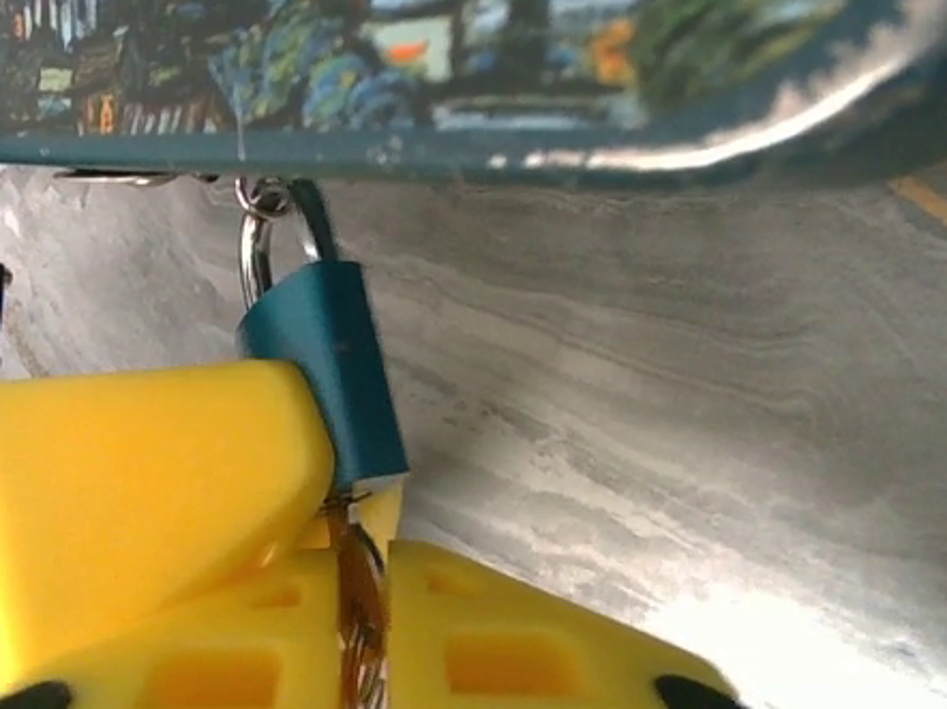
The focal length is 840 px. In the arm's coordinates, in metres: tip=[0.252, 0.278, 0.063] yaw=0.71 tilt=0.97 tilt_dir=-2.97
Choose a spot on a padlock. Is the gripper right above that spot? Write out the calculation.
Padlock: at (309, 320)
Going straight down, the gripper lands at: (614, 507)
Offset right in the picture ≈ 0.000 m
Offset up in the picture ≈ 0.031 m
Picture right, in the arm's axes = (cos(yaw), sin(yaw)) = (cos(0.71), sin(0.71)) = (0.758, 0.652)
Picture up, in the arm's axes = (-sin(yaw), cos(yaw)) = (-0.652, 0.758)
Move = offset right × picture right + offset up × picture up = 0.000 × (0.758, 0.652) + 0.031 × (-0.652, 0.758) = (-0.020, 0.023) m
Target = tip + move = (0.252, 0.278) + (-0.020, 0.023) = (0.232, 0.301) m
Length of the move = √((-0.020)² + 0.023²) = 0.030 m
Lined up (within 0.02 m)? 0.030 ≥ 0.02, so no
